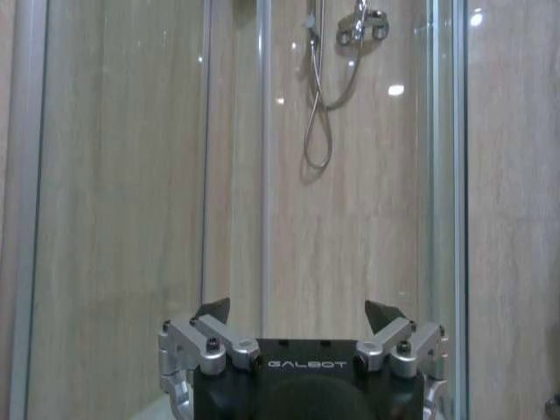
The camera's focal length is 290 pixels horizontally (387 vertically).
<question>what depth is the spot at pixel <402, 129> at
(in inches) Round it. Answer in a sentence.</question>
<answer>The camera is separated from the spot at pixel <402, 129> by 43 in.</answer>
<question>In this picture, how far from the camera is the spot at pixel <310, 67> in inches? Round it. Answer in a sentence.</question>
<answer>The camera's distance to the spot at pixel <310, 67> comes out to 48 in.</answer>
<question>what is distance of the spot at pixel <491, 183> to the camera
(in inches) Round it. Answer in a sentence.</question>
<answer>Looking through the camera, the spot at pixel <491, 183> is about 40 in away.</answer>
